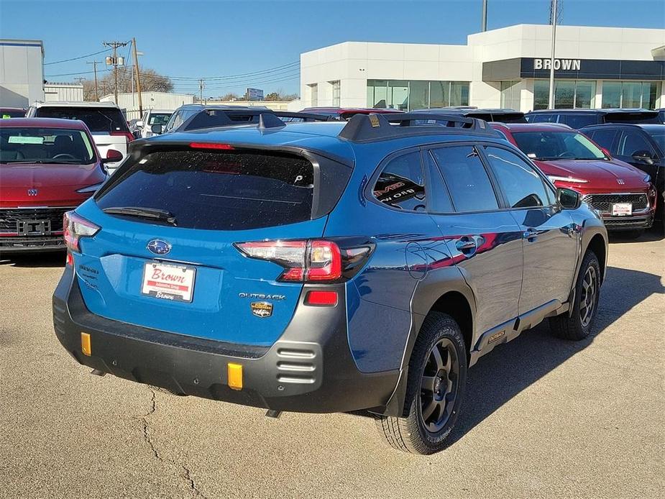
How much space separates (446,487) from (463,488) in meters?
0.08

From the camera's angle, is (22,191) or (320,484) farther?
(22,191)

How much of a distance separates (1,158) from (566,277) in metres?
7.43

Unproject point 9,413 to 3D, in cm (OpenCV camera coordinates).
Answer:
(-191, 97, 450)

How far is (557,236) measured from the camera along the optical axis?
5.52m

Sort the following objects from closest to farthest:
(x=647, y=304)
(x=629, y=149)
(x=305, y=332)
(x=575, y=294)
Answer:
(x=305, y=332) → (x=575, y=294) → (x=647, y=304) → (x=629, y=149)

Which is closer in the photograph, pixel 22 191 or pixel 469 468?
pixel 469 468

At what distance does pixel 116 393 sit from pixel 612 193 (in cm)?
845

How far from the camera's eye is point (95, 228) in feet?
12.8

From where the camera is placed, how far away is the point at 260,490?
366cm

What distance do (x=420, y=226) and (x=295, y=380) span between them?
3.58ft

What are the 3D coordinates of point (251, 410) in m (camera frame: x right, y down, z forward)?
(-0.49, 0.97, 4.59)

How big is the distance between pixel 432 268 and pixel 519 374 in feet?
6.28

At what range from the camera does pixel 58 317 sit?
407 centimetres

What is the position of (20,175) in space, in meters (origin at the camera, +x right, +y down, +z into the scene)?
(-3.65, -0.87, 8.87)

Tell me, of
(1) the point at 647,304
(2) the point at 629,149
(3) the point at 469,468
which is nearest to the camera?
(3) the point at 469,468

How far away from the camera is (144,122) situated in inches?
1065

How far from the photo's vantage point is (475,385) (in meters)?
5.16

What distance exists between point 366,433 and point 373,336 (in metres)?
1.05

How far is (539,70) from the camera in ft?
146

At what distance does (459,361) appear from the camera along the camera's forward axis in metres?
4.27

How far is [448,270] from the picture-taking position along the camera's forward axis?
4027 mm

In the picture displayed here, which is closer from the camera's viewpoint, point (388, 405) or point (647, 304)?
point (388, 405)
